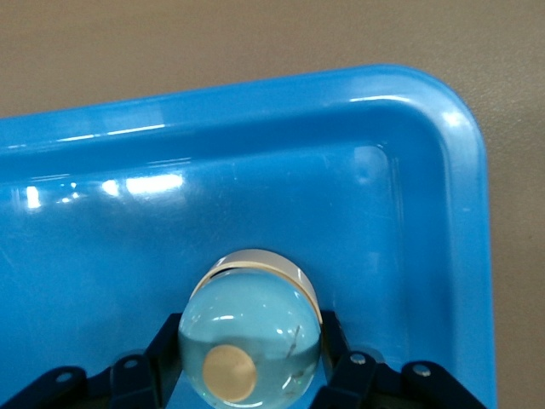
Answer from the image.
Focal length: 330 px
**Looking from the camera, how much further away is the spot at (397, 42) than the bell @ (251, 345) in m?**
The spot at (397, 42) sits 0.021 m further back.

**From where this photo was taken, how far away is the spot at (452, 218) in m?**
About 0.114 m from the camera.

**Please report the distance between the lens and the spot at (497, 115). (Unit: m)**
It's about 0.138 m away.

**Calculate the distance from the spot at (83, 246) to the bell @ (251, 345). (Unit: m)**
Estimated: 0.103 m.

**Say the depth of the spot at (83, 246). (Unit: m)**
Close to 0.164 m.

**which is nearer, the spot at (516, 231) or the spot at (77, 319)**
The spot at (516, 231) is in front.

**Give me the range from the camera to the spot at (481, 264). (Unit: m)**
Roughly 0.115 m from the viewpoint.

